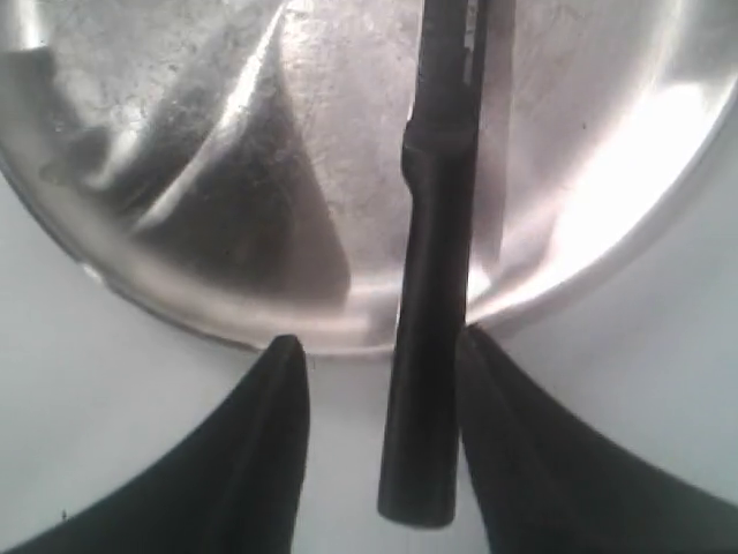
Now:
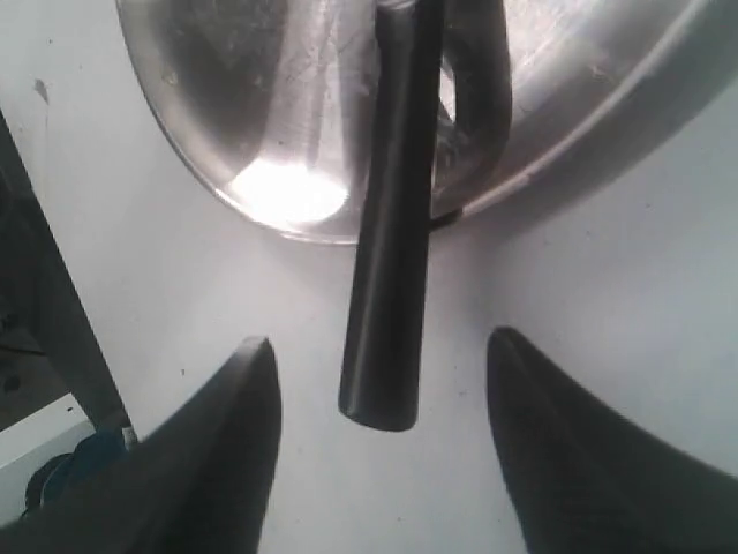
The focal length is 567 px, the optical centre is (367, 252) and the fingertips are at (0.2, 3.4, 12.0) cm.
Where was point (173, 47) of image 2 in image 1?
[54, 142]
